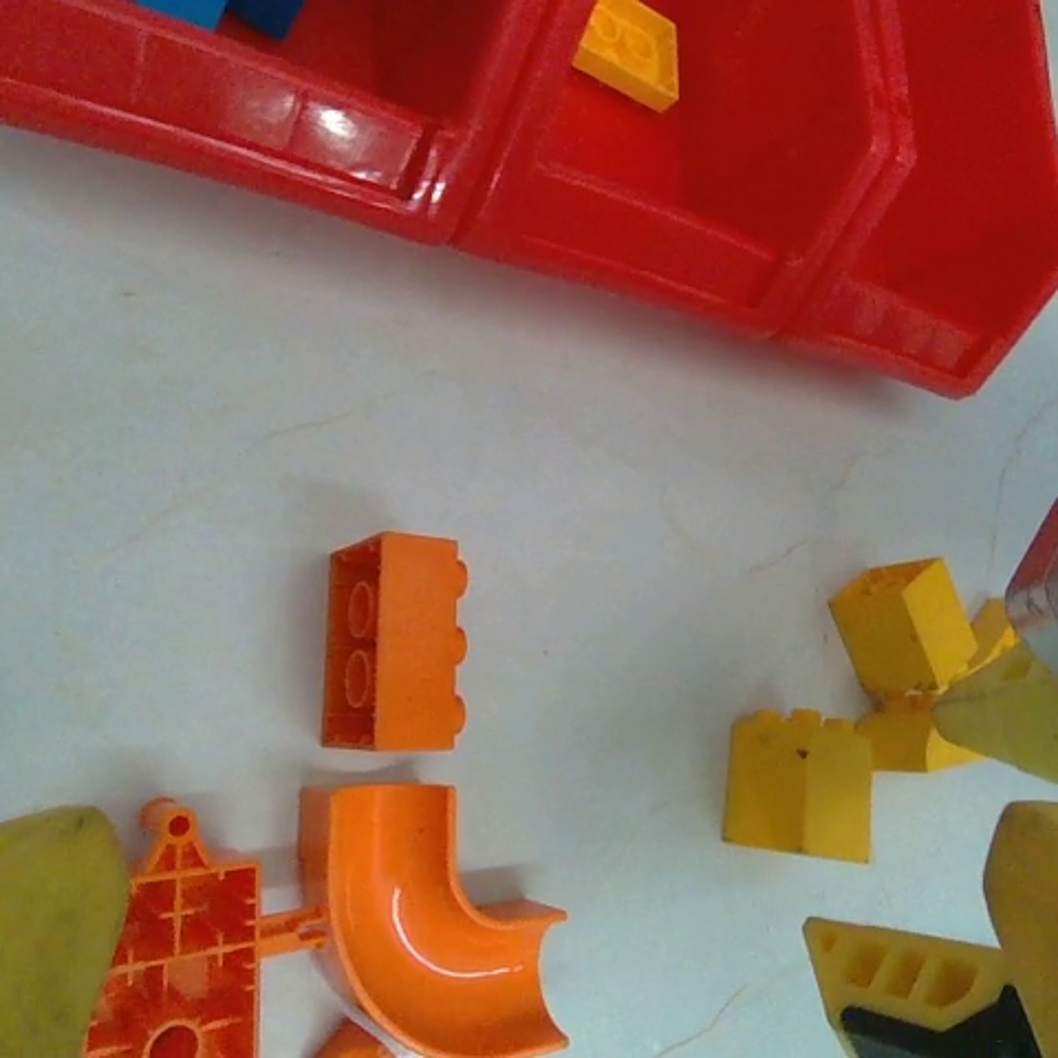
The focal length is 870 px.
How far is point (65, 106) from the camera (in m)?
0.168
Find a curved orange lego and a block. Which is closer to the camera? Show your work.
Curved orange lego: pixel (441, 970), depth ~ 20.2 cm
Block: pixel (799, 770), depth ~ 25.7 cm
Compare the depths: 20.2 < 25.7
Closer to the camera: curved orange lego
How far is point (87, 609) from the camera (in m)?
0.183
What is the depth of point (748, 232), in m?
0.286
